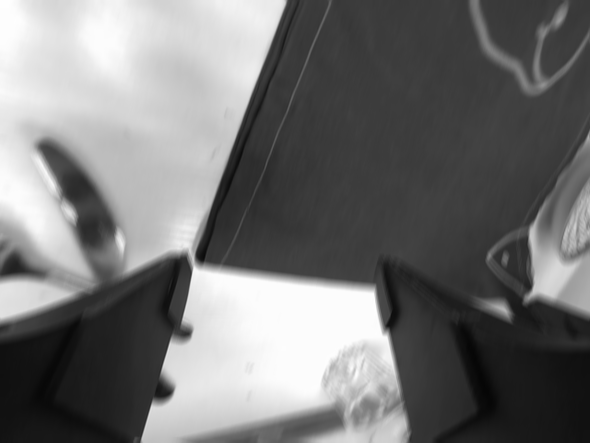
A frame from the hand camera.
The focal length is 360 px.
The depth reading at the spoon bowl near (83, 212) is 20cm.
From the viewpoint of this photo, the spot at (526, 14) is 31cm away.
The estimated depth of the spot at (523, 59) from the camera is 34cm.
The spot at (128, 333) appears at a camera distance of 10cm.
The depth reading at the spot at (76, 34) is 17cm.
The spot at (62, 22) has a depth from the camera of 16cm.
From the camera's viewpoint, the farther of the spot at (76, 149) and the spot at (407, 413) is the spot at (76, 149).
